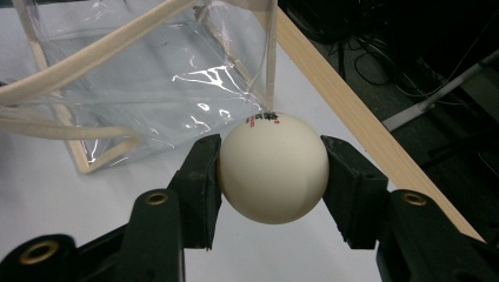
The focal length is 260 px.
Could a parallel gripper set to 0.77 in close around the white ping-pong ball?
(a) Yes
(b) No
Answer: (b) No
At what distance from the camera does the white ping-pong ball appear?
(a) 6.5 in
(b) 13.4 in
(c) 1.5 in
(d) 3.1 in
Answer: (d) 3.1 in
